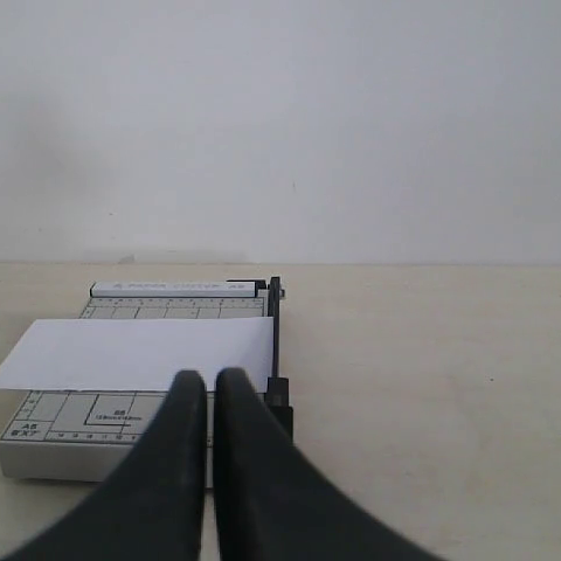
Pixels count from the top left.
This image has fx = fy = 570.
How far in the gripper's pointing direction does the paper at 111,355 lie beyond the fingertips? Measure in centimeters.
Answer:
31.3 centimeters
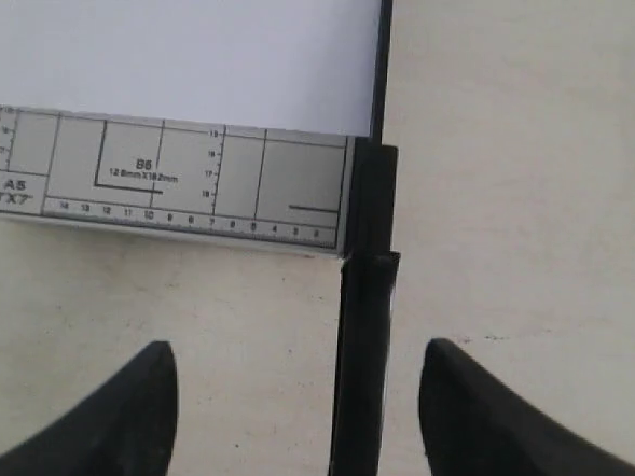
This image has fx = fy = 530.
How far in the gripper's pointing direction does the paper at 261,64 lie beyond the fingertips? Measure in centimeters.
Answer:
17.5 centimeters
